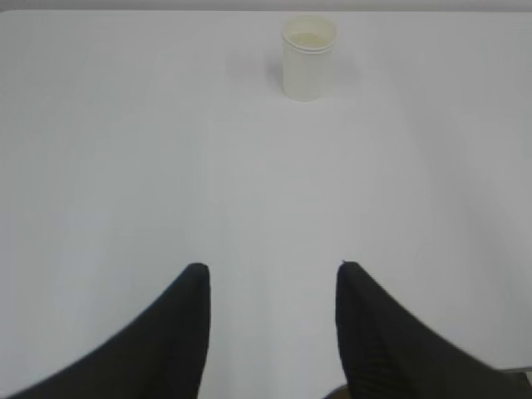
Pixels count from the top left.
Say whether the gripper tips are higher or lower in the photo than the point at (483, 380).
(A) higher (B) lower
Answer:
A
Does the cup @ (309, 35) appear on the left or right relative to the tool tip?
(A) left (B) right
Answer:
B
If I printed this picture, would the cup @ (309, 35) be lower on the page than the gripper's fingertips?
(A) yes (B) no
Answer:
B
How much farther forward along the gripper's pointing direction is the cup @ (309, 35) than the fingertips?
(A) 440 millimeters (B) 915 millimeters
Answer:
A
